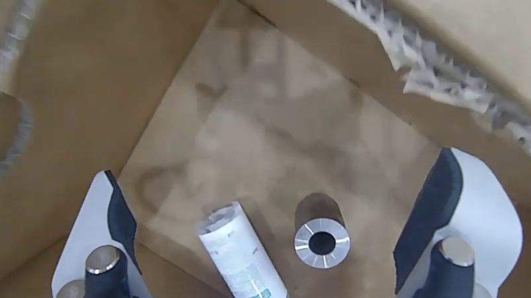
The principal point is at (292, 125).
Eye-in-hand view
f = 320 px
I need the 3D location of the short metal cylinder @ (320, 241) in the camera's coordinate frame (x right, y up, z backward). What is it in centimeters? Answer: (2.7, -7.1, -23.6)
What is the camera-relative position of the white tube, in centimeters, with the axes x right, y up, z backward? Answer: (-4.2, -6.6, -23.8)
